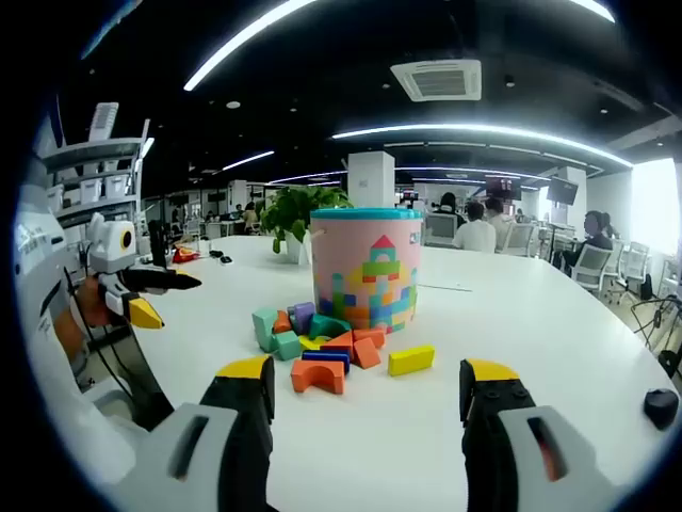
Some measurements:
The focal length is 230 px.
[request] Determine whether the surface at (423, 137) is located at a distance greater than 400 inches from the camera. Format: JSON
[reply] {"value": false}
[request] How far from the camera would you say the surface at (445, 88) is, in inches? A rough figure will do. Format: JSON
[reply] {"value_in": 76}
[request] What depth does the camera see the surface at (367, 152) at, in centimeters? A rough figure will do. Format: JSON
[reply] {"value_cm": 530}
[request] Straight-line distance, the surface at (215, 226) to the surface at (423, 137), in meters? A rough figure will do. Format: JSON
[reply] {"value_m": 5.93}
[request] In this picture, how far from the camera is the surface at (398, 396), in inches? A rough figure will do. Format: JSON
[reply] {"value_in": 9}
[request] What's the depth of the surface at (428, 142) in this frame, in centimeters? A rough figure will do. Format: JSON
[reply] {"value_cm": 459}
